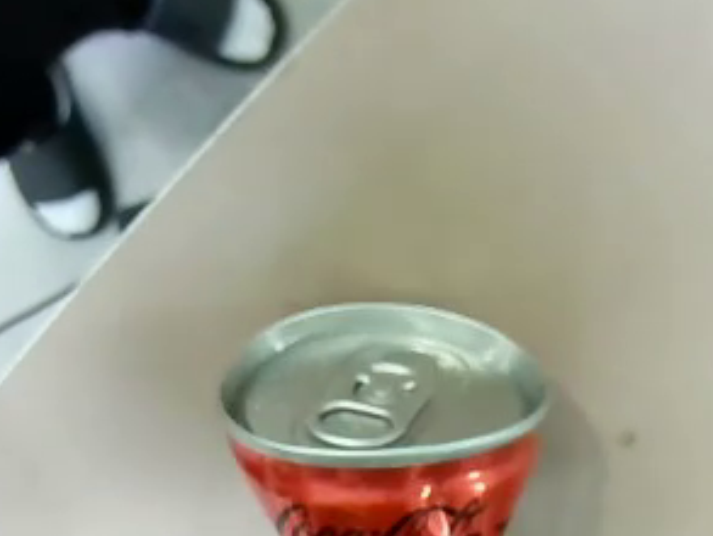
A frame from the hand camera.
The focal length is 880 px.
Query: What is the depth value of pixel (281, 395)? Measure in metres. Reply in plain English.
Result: Pixel (281, 395) lies at roughly 0.129 metres from the camera.
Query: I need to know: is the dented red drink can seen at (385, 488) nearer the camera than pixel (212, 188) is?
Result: yes
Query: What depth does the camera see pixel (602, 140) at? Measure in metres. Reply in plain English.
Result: The depth of pixel (602, 140) is 0.149 metres.
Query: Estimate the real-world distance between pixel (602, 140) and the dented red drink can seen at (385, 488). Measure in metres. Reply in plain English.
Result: Going straight from pixel (602, 140) to the dented red drink can seen at (385, 488) covers 0.074 metres.
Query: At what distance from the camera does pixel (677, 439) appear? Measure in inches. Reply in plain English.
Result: From the viewpoint of this photo, pixel (677, 439) is 6.5 inches away.
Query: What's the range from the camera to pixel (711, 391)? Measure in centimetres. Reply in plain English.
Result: The range from the camera to pixel (711, 391) is 16.2 centimetres.
